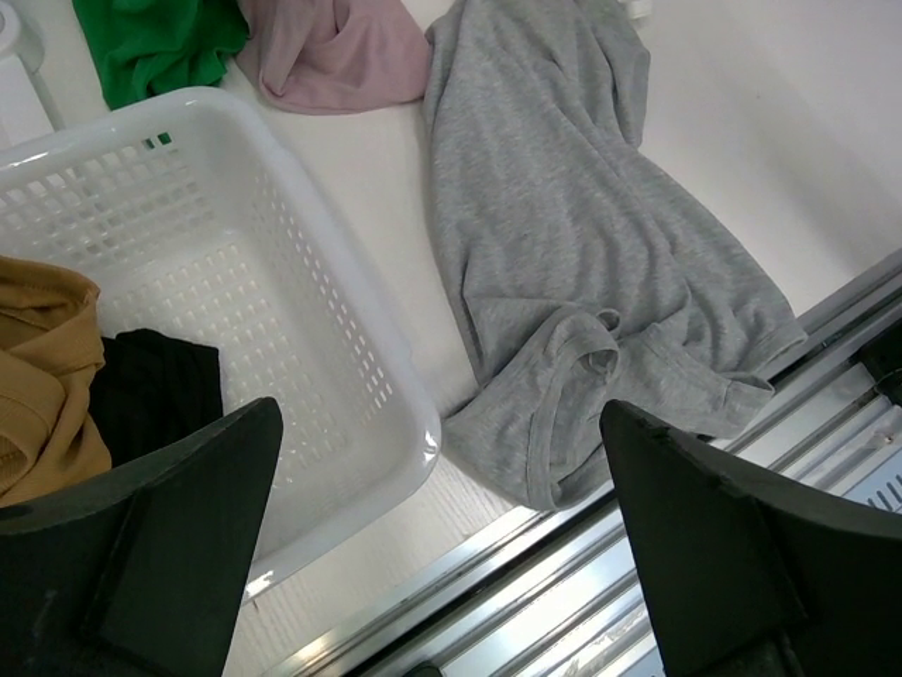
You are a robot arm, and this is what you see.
The distance separating the tan garment at (42,395) from the fingertips is 0.22 metres.
Moving straight along its axis, the tool tip reaches the level of the black garment at (155,381) after 0.11 metres.
For alignment with the black garment at (155,381), the direction of travel is left.
